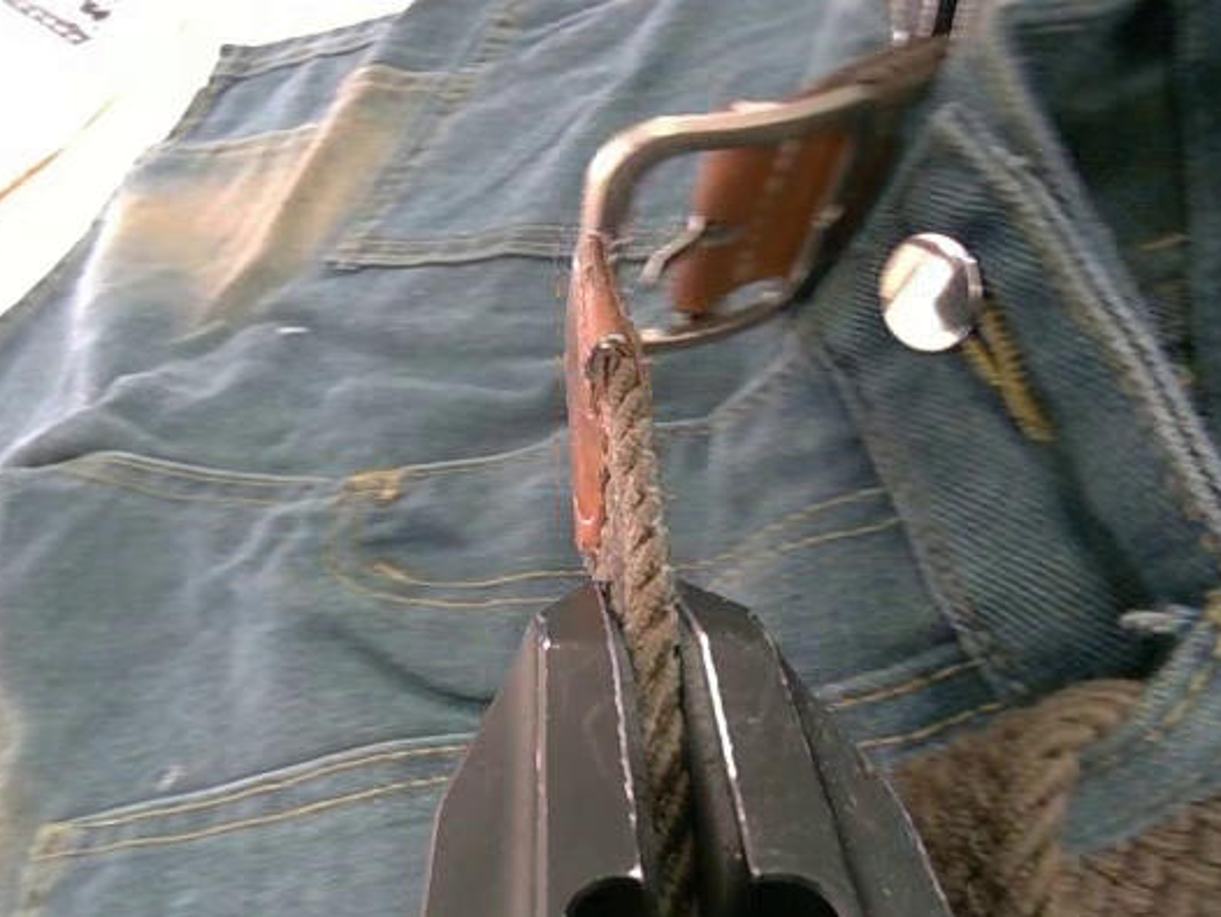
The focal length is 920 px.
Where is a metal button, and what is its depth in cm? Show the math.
Location: (927, 279)
Endpoints: (930, 233), (930, 351)
Size in pixels = 351 − 233 = 118 px
True size ≈ 1.6 cm
Depth = focal length × true size ÷ size in pixels = 920 × 1.6 ÷ 118 = 12.5 cm
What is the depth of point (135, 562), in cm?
23.8
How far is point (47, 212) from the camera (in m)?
0.486
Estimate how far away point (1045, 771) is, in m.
0.091
